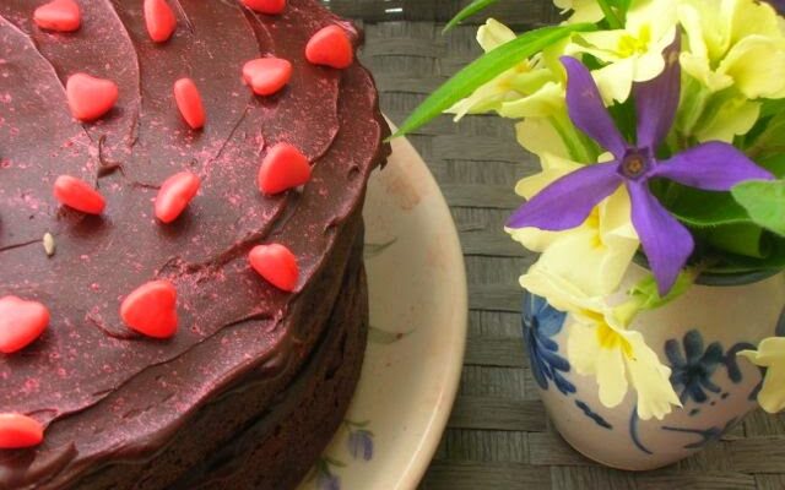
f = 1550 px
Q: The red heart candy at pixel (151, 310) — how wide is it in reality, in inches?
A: About 0.4 in.
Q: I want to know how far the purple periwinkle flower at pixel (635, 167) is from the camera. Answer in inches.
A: 10.8 in or so.
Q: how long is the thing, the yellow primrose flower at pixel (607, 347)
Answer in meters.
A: I'd say 0.037 m.
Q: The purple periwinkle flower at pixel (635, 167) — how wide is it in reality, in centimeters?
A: I'd estimate 4.5 cm.
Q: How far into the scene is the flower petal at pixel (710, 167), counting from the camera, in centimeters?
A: 26.7 cm.
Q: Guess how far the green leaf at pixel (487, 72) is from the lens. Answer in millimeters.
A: About 286 mm.
